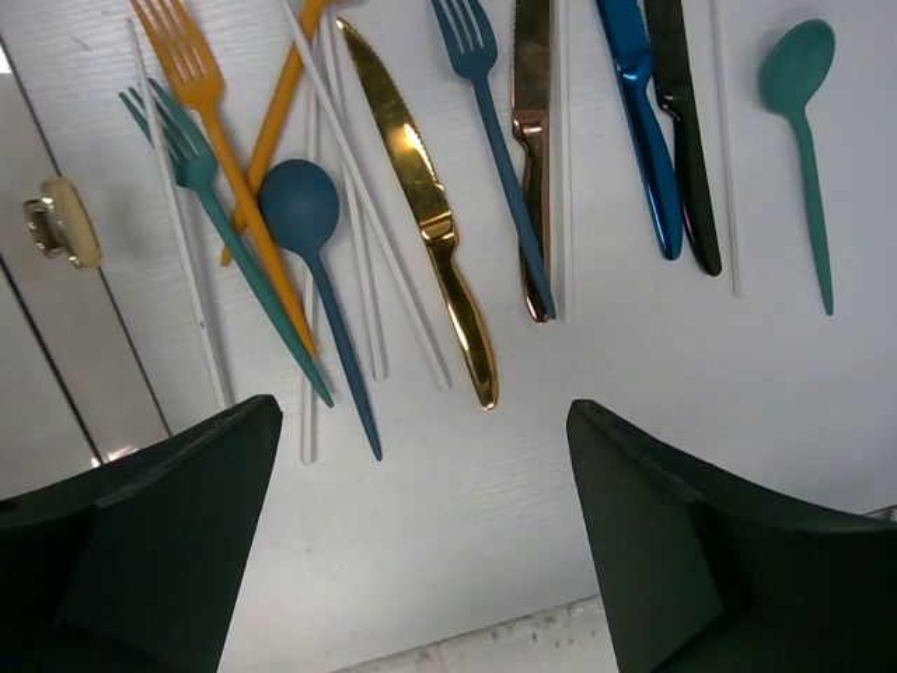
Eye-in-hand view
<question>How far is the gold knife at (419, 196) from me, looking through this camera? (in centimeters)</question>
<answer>28.2cm</answer>
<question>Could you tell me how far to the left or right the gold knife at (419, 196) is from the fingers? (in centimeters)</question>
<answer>0.7cm to the left</answer>
